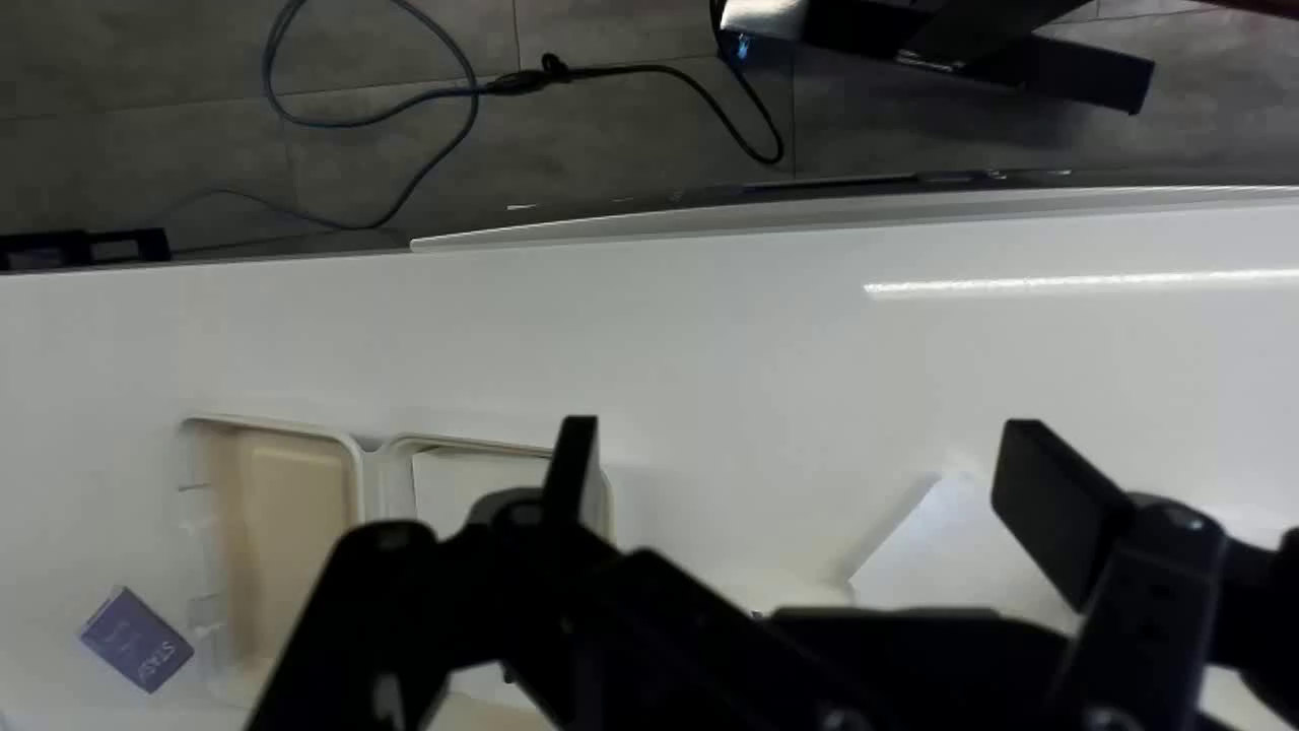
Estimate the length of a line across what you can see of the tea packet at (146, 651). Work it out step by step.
True span ≈ 7.9 cm
Endpoints: (98, 609), (173, 675)
Apparent span = √((173 − 98)² + (675 − 609)²) = 100 px
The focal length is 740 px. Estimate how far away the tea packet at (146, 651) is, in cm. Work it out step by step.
Depth = focal length × true span ÷ apparent span = 740 × 7.9 ÷ 100 = 58.5 cm
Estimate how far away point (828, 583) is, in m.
0.493
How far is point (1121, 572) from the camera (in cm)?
9.4
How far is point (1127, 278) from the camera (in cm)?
42.1
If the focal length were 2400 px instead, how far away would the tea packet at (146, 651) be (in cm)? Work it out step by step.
Depth = focal length × true span ÷ apparent span = 2400 × 7.9 ÷ 100 = 189.6 cm
